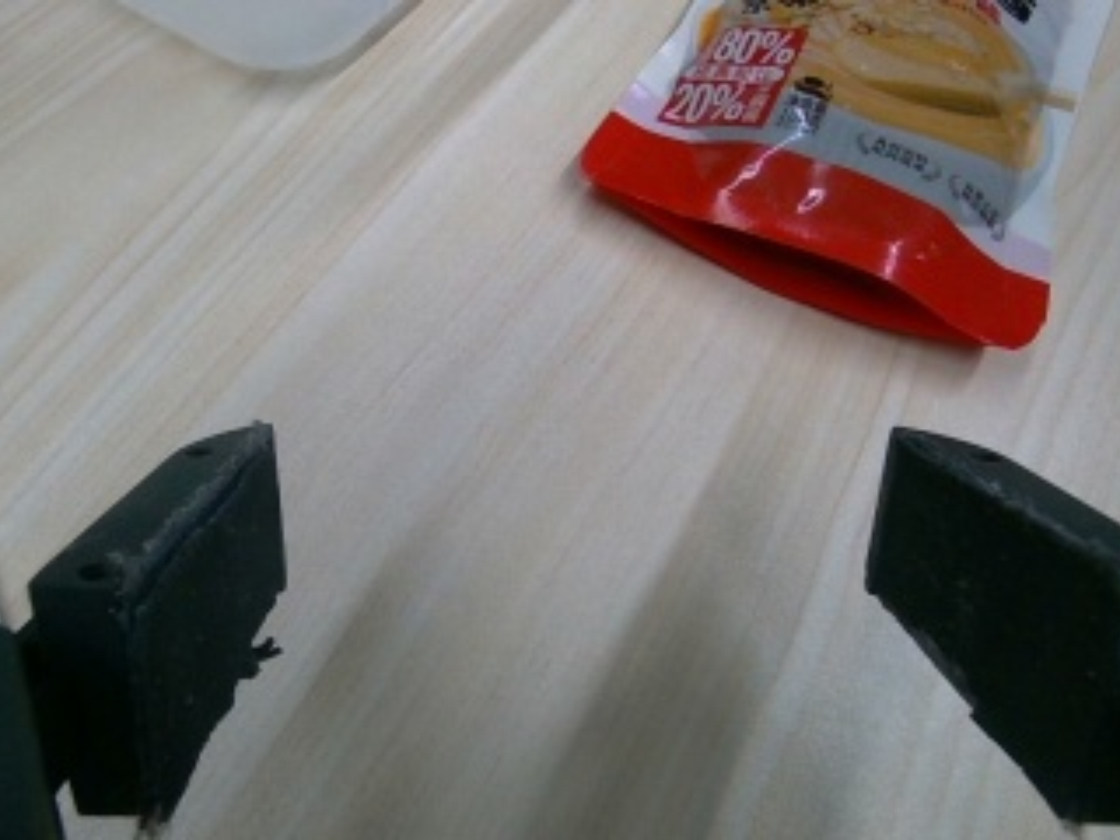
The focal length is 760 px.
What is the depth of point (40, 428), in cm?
13.3
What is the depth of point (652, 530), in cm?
13.0
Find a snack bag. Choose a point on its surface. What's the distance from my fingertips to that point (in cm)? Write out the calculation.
Where the fingertips would meet: at (575, 471), depth ~ 11.4 cm
Snack bag: at (852, 159), depth ~ 14.6 cm
Forward = object depth - fingertip depth = 14.6 - 11.4 = 3.2 cm
Right of the fingertips ~ 5.6 cm
Down from the fingertips ~ -5.8 cm
Total distance = sqrt(forward**2 + right**2 + down**2) = sqrt(3.2**2 + 5.6**2 + (-5.8)**2) = 8.7 cm
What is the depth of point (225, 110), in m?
0.168
